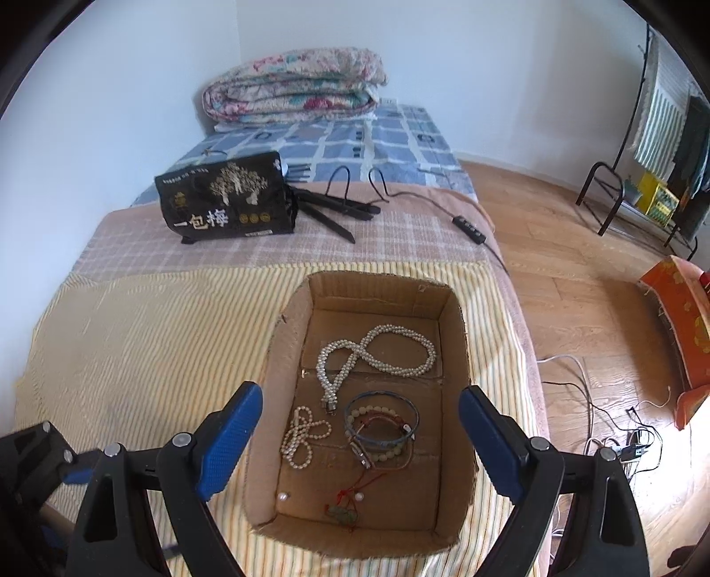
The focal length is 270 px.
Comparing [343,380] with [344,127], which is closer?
[343,380]

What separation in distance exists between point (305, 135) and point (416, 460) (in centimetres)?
95.7

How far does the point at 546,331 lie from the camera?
0.70 metres

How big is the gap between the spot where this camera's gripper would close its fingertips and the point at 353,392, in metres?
0.15

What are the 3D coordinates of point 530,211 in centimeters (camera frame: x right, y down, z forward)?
(86.8, -48.7, 110.5)

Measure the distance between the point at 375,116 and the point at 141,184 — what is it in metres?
0.94

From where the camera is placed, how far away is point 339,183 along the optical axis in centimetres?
52.5

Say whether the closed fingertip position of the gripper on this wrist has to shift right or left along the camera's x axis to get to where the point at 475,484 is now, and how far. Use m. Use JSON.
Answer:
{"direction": "right", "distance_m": 0.090}

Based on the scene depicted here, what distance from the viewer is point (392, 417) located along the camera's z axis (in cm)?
23.8

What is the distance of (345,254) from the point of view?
403 mm

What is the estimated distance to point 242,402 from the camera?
9.2 cm

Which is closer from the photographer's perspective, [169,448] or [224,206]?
[169,448]

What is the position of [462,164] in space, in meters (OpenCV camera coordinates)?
(0.624, -0.858, 1.366)

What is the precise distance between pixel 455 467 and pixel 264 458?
0.17m

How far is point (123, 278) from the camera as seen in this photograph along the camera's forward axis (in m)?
0.38

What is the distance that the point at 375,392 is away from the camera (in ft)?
0.89

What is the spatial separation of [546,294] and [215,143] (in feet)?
4.47

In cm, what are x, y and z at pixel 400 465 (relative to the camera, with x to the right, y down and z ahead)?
(4.1, 14.7, 22.6)

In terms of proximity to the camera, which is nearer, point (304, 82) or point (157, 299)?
point (157, 299)

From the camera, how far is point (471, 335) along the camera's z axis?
1.034ft

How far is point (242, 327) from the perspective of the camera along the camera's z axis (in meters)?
0.32

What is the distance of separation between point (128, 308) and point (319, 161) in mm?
569

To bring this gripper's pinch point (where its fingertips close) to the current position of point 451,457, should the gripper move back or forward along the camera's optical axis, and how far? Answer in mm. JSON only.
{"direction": "forward", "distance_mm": 82}

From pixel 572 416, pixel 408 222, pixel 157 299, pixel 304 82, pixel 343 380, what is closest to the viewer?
pixel 343 380

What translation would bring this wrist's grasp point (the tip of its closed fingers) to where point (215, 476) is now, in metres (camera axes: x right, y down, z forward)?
(-0.044, 0.014, -0.066)

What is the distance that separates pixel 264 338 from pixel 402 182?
45.7 centimetres

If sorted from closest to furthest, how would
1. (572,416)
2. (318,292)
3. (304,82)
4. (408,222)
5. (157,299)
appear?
(318,292), (157,299), (408,222), (572,416), (304,82)
